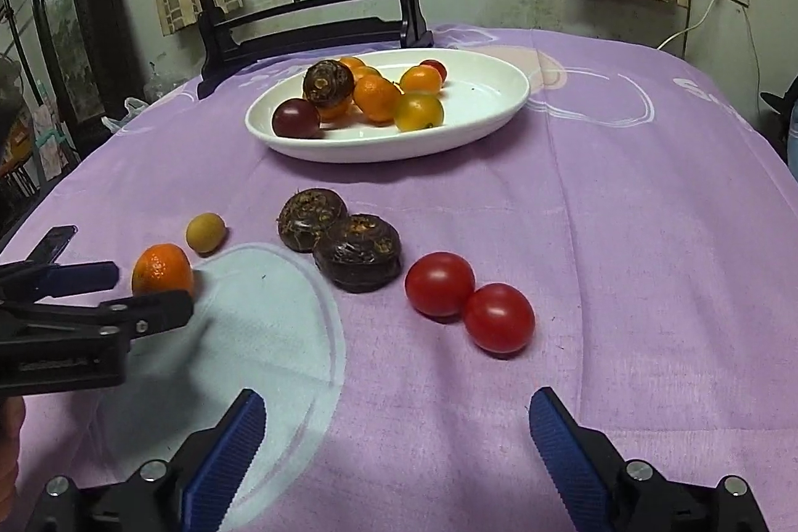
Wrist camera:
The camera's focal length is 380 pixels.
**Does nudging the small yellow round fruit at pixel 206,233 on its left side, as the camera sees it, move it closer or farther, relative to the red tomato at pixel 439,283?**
closer

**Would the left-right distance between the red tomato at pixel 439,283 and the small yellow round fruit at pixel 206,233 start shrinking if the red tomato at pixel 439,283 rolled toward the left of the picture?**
yes

